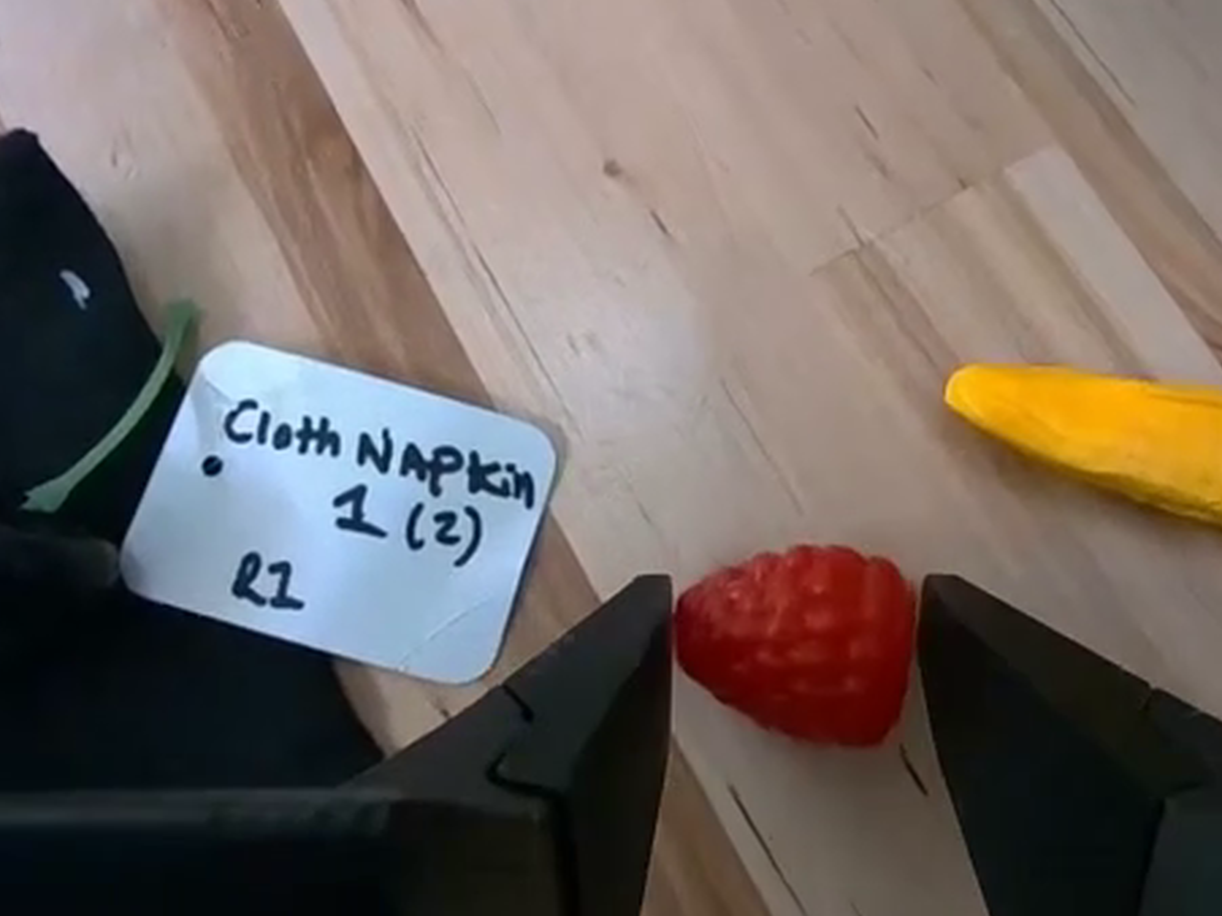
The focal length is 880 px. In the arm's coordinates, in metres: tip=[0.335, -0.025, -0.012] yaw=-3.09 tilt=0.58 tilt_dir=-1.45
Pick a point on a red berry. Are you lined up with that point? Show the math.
Red berry: at (792, 646)
Where the gripper would land: (812, 621)
Offset right in the picture ≈ -0.002 m
Offset up in the picture ≈ -0.003 m
Picture right, in the arm's axes = (cos(yaw), sin(yaw)) = (cos(-3.09), sin(-3.09)) = (-0.999, -0.052)
Picture up, in the arm's axes = (-sin(yaw), cos(yaw)) = (0.052, -0.999)
Move = offset right × picture right + offset up × picture up = -0.002 × (-0.999, -0.052) + (-0.003) × (0.052, -0.999) = (0.002, 0.003) m
Goal = tip + move = (0.335, -0.025) + (0.002, 0.003) = (0.337, -0.022) m
Length of the move = √(0.002² + 0.003²) = 0.004 m
Lined up (within 0.02 m)? 0.004 < 0.02, so yes
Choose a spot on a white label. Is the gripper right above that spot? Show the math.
White label: at (348, 516)
Where the gripper would land: (812, 621)
Offset right in the picture ≈ -0.059 m
Offset up in the picture ≈ 0.014 m
Picture right, in the arm's axes = (cos(yaw), sin(yaw)) = (cos(-3.09), sin(-3.09)) = (-0.999, -0.052)
Picture up, in the arm's axes = (-sin(yaw), cos(yaw)) = (0.052, -0.999)
Move = offset right × picture right + offset up × picture up = -0.059 × (-0.999, -0.052) + 0.014 × (0.052, -0.999) = (0.060, -0.011) m
Goal = tip + move = (0.335, -0.025) + (0.060, -0.011) = (0.395, -0.036) m
Length of the move = √(0.060² + (-0.011)²) = 0.061 m
Lined up (within 0.02 m)? 0.061 ≥ 0.02, so no
